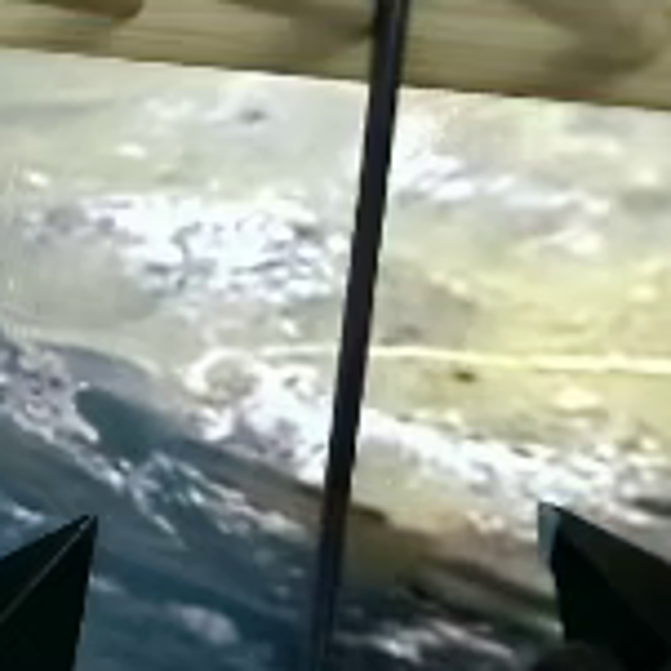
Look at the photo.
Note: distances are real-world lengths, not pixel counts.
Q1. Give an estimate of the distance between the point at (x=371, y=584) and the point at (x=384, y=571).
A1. Approx. 0.3 centimeters.

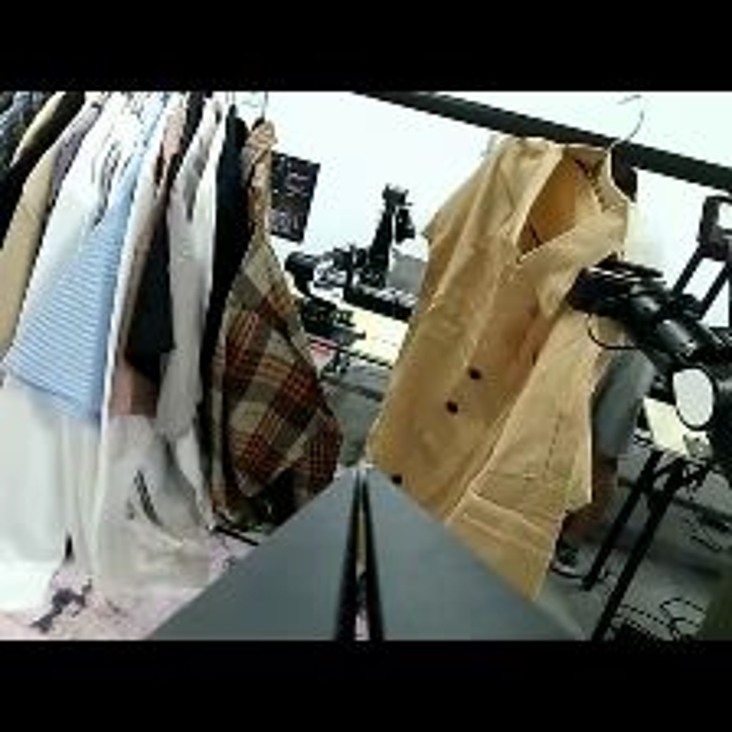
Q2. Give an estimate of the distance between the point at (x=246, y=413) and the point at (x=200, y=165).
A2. Approx. 30.5 centimeters.

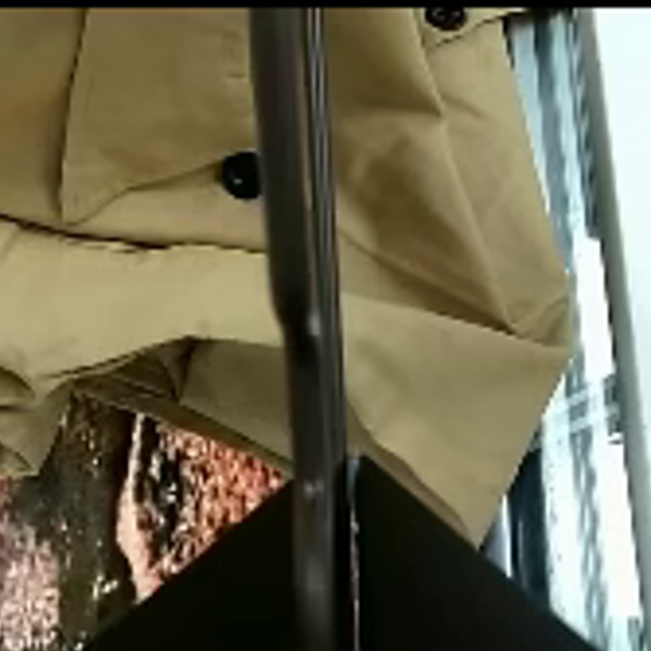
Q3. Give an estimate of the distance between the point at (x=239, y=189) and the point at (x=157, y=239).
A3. Approx. 3.5 centimeters.

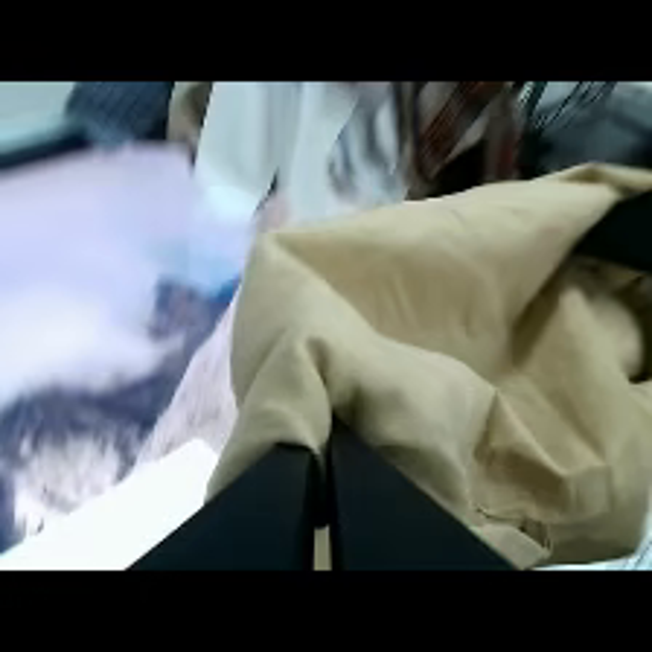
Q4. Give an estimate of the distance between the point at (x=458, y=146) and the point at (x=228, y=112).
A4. Approx. 30.9 centimeters.

